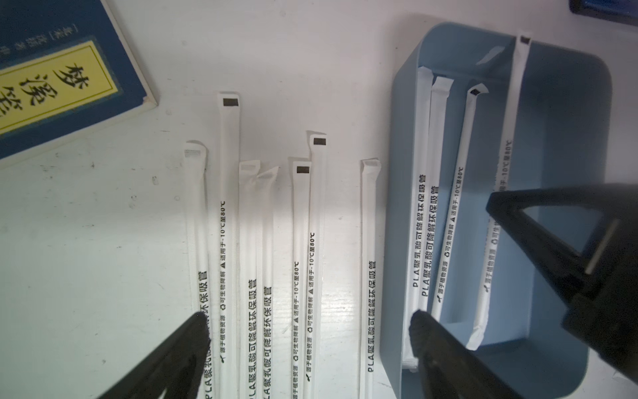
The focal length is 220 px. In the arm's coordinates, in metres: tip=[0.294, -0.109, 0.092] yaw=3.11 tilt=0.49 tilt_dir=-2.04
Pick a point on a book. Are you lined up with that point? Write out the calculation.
Book: at (74, 85)
Where the gripper would land: (292, 261)
Offset right in the image ≈ -0.131 m
Offset up in the image ≈ 0.112 m
Image right, in the arm's axes = (cos(yaw), sin(yaw)) = (cos(3.11), sin(3.11)) = (-1.000, 0.032)
Image up, in the arm's axes = (-sin(yaw), cos(yaw)) = (-0.032, -1.000)
Move = offset right * image right + offset up * image up = -0.131 * (-1.000, 0.032) + 0.112 * (-0.032, -1.000) = (0.127, -0.116) m
Goal = tip + move = (0.294, -0.109) + (0.127, -0.116) = (0.421, -0.225) m
Length of the move = sqrt(0.127^2 + (-0.116)^2) = 0.172 m
Lined up (within 0.02 m)? 0.172 >= 0.02, so no
